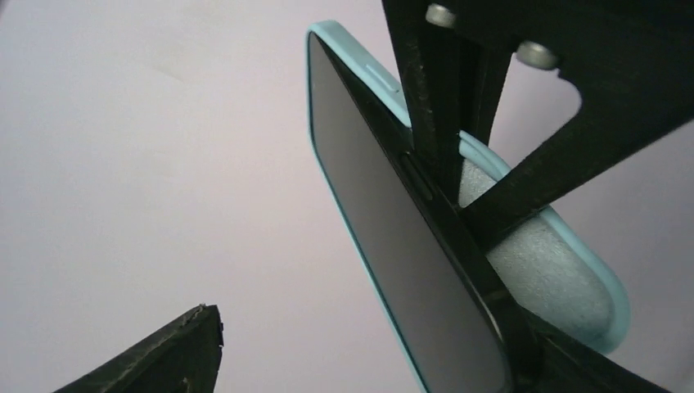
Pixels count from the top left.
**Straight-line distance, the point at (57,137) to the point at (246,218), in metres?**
0.275 m

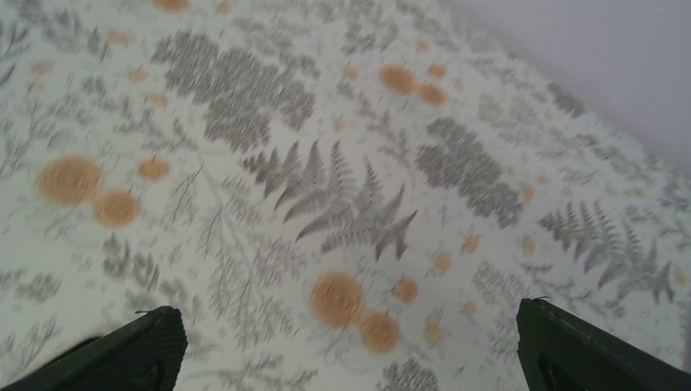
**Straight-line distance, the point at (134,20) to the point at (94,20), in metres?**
0.032 m

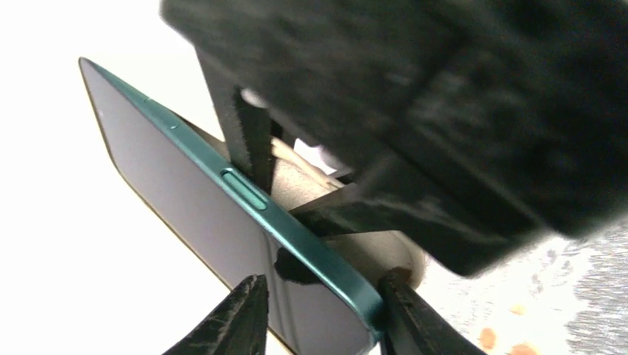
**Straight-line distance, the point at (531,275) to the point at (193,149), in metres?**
0.396 m

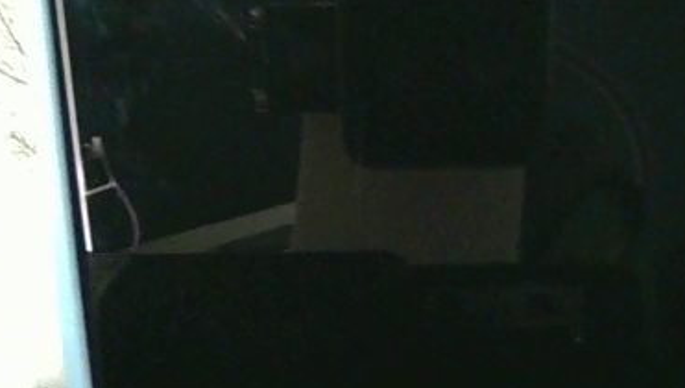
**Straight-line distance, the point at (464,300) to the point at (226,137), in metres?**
0.034 m

